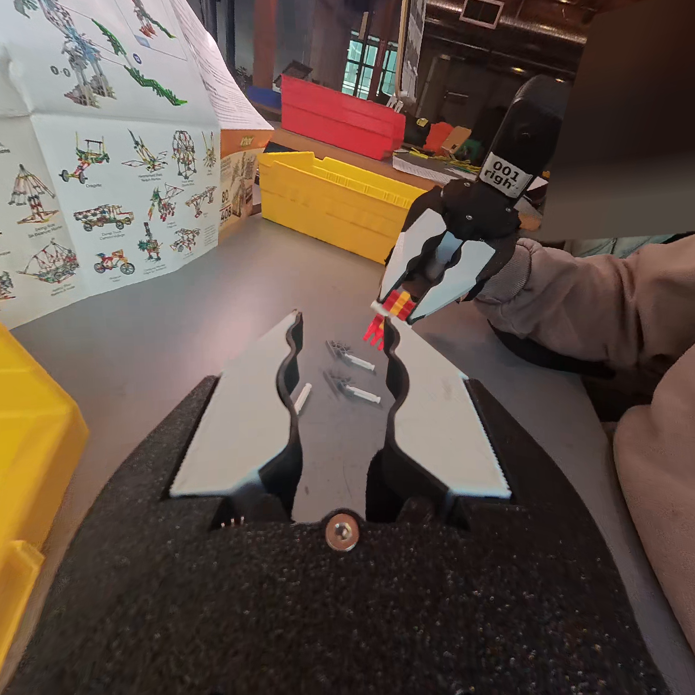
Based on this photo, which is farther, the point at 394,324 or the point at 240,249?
the point at 240,249

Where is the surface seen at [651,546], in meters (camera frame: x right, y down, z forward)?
(0.220, 0.144, 0.211)

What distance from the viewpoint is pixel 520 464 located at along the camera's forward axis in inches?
2.69

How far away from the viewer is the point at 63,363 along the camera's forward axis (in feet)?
0.739

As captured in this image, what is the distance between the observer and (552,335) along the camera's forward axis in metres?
0.349

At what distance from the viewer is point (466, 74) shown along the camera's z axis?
476.3cm

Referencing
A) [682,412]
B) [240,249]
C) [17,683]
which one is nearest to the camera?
[17,683]

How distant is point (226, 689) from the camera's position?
0.121ft

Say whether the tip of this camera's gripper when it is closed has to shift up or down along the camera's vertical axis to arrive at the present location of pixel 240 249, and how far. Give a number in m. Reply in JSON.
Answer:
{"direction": "up", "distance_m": 0.134}

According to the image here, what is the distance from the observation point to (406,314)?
207 millimetres

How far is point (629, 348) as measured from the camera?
1.097ft

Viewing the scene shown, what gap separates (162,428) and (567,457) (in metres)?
0.334

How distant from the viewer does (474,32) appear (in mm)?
4620

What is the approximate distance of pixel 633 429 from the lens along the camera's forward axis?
0.902ft

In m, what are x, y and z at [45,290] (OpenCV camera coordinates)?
(-0.257, -0.048, 0.248)

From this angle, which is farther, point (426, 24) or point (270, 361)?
point (426, 24)

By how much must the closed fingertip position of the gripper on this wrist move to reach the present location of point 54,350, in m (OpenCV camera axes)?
(-0.233, 0.017, 0.079)

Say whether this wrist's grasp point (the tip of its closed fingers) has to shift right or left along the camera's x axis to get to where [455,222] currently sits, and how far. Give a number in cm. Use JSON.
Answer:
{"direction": "right", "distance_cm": 9.5}

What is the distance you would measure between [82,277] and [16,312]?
0.058m

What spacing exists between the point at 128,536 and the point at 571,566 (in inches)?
3.17

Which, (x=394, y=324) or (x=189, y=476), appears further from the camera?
(x=394, y=324)

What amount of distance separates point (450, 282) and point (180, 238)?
12.41 inches

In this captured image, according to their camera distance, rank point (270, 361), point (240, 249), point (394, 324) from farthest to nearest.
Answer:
point (240, 249) > point (394, 324) > point (270, 361)

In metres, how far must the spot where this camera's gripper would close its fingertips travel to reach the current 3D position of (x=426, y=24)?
7.259

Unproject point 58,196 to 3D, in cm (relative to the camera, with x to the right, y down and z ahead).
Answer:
(-22.8, -11.9, 22.9)

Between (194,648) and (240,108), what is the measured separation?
0.564 metres

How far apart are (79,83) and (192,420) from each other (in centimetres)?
29.9
